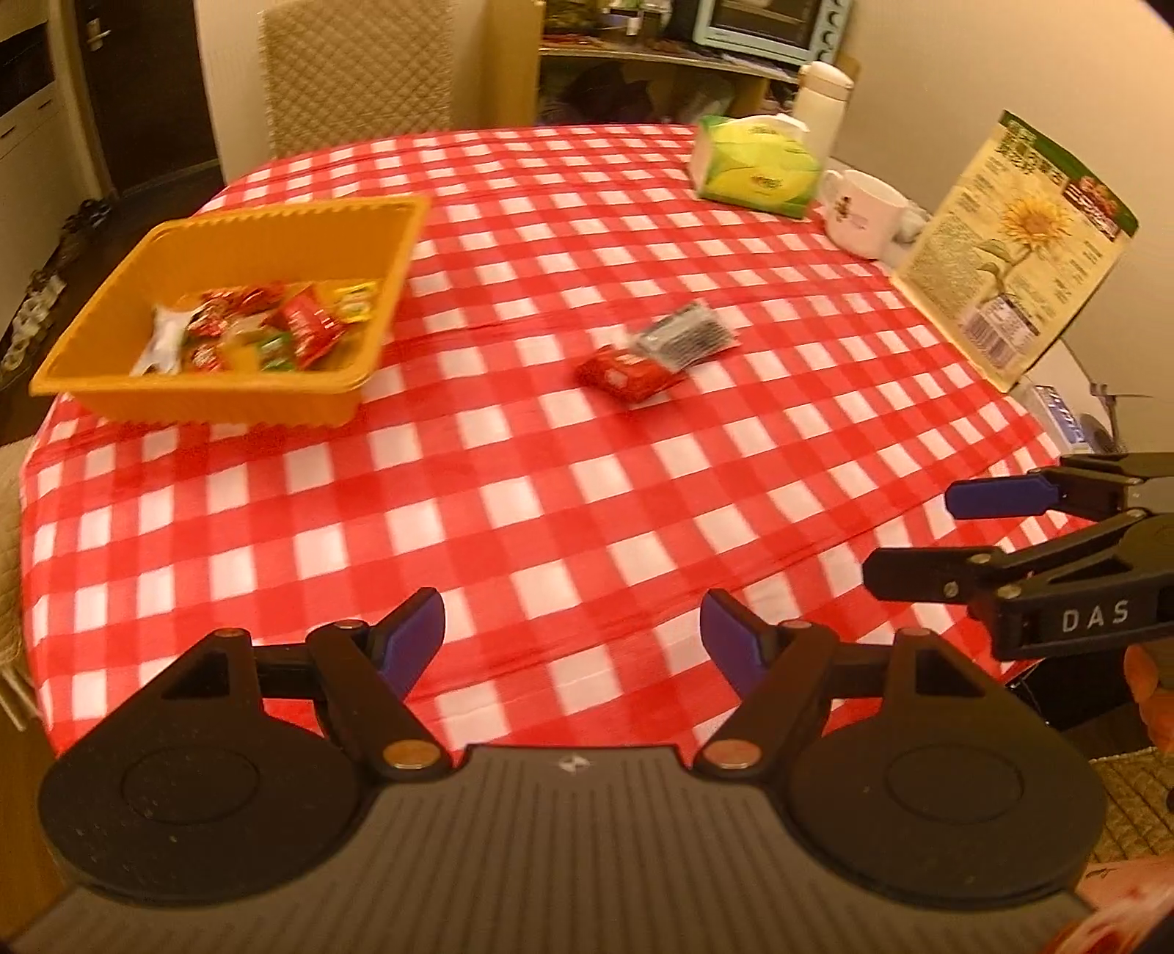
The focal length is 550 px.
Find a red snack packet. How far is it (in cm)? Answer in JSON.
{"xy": [629, 376], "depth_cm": 33.4}
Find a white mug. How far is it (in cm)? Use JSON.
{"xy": [862, 207], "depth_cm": 48.5}
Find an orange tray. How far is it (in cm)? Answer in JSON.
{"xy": [348, 240], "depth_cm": 38.4}
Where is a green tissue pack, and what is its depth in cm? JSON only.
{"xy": [756, 164], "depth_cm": 51.3}
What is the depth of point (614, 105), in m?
1.213
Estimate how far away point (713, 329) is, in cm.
38.4
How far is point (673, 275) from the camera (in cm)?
45.2
